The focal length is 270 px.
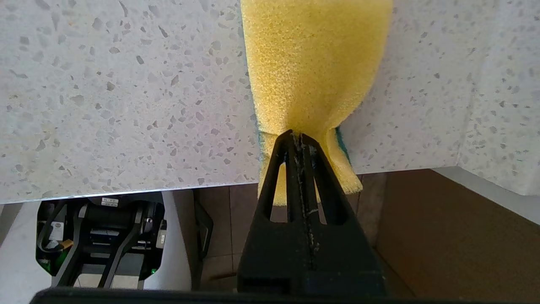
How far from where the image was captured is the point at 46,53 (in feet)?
0.363

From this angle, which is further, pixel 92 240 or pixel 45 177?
pixel 92 240

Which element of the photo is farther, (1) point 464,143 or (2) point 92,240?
(2) point 92,240

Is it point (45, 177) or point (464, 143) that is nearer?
point (45, 177)

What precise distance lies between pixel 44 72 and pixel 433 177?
1.046 meters

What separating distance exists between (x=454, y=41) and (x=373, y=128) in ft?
0.197

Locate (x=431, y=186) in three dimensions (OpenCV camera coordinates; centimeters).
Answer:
(55.0, 11.6, 93.3)

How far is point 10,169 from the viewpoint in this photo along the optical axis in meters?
0.123

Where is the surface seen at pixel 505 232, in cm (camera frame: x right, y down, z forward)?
(61.3, 21.1, 71.0)

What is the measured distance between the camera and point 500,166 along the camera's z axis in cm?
15.0

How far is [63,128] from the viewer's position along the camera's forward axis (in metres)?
0.121

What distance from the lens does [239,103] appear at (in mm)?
134

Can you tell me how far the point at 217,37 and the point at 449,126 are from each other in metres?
0.140

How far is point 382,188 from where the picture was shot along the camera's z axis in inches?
46.46

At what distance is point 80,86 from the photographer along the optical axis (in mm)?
117

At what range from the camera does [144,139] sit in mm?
130

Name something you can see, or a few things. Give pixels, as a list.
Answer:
- sponge (314, 63)
